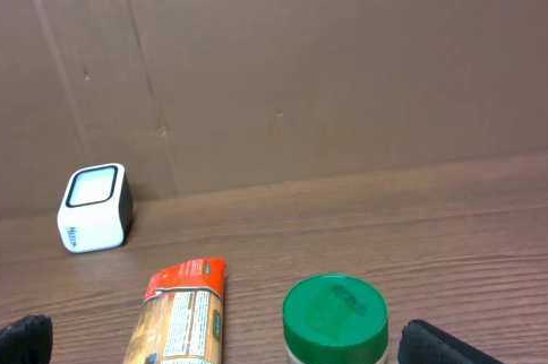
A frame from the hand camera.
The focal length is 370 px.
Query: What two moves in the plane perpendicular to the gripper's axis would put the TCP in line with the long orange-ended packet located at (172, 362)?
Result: Left 4.1 centimeters, down 15.6 centimeters
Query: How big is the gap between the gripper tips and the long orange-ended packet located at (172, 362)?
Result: Roughly 20.8 centimeters
